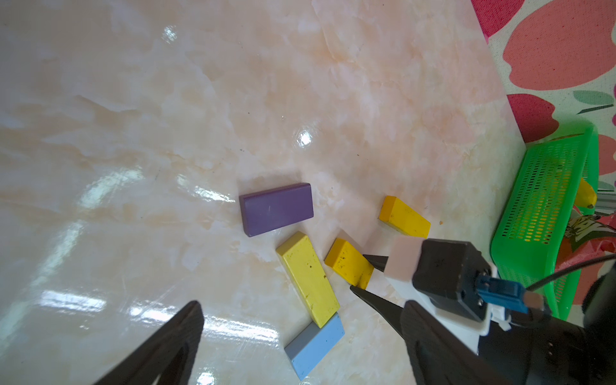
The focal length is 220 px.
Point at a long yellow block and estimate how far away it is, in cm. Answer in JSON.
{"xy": [296, 252], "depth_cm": 18.8}
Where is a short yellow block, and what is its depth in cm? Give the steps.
Location: (345, 260)
Opposite edges: (341, 275), (359, 252)
Size in pixels = √((359 − 341)² + (275 − 252)²) = 29 px
Actual size ≈ 3.0 cm
Depth = focal length × actual size / size in pixels = 220 × 3.0 / 29 = 22.8 cm
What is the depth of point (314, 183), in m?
0.21
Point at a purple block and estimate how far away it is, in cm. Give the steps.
Location: (277, 207)
Opposite edges: (242, 217), (312, 202)
Size in pixels = √((312 − 242)² + (217 − 202)²) = 72 px
Actual size ≈ 6.1 cm
Depth = focal length × actual size / size in pixels = 220 × 6.1 / 72 = 18.6 cm
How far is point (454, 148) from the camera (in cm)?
34.5
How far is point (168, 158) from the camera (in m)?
0.14
